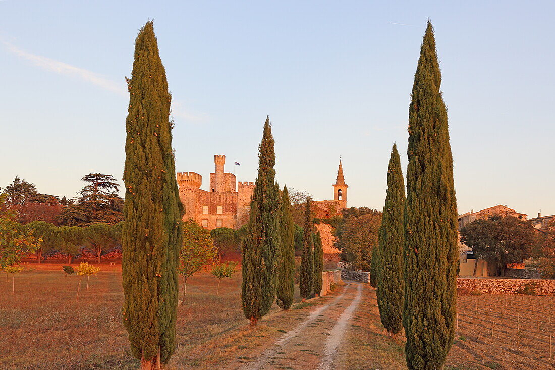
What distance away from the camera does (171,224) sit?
9.38 meters

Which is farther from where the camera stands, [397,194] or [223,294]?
[223,294]

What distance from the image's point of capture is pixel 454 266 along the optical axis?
993cm

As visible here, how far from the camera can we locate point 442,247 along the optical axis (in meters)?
9.95

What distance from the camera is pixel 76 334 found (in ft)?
46.5

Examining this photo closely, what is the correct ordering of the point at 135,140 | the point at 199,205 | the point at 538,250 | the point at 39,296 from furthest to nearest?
1. the point at 199,205
2. the point at 538,250
3. the point at 39,296
4. the point at 135,140

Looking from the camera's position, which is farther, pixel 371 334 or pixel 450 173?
pixel 371 334

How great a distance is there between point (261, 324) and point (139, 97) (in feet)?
34.0

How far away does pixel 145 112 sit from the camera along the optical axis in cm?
928

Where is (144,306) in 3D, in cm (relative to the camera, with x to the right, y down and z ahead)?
(-295, 267, 877)

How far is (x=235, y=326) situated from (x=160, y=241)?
9098 millimetres

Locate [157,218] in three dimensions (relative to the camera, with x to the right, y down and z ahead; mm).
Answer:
(-2736, 757, 9023)

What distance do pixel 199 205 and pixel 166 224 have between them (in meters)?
71.3

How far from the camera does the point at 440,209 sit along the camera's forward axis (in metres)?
10.1

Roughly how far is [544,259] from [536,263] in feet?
49.8

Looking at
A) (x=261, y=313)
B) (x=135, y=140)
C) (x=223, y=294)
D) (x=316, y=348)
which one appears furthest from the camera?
(x=223, y=294)

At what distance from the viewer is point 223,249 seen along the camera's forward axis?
59.8m

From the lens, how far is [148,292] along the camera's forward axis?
8.81 m

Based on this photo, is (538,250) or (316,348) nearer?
(316,348)

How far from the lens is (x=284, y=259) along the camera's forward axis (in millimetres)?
22703

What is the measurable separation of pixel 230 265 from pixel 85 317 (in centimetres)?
1889

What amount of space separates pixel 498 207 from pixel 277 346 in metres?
64.1

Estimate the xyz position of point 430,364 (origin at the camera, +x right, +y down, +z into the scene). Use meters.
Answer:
(3.69, 4.32, 9.57)
